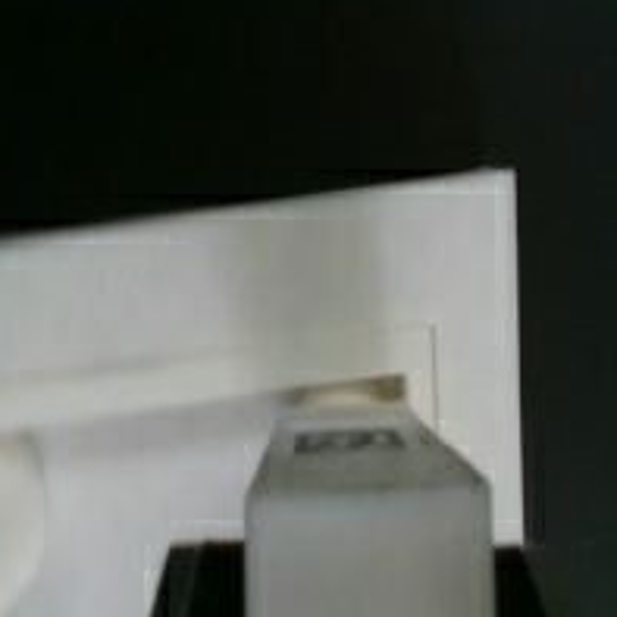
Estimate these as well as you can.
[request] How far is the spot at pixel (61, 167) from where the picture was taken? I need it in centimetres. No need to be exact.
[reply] Looks like 16 centimetres.
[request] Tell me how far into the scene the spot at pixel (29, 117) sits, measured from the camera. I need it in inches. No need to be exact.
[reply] It's 6 inches away.
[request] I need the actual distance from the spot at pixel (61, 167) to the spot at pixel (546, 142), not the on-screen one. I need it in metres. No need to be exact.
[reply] approx 0.15 metres
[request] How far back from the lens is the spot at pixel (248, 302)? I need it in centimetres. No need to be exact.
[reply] The spot at pixel (248, 302) sits about 13 centimetres away.
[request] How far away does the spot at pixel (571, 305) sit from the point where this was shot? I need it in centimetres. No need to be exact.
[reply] Depth: 15 centimetres.
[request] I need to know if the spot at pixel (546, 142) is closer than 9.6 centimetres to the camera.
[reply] no
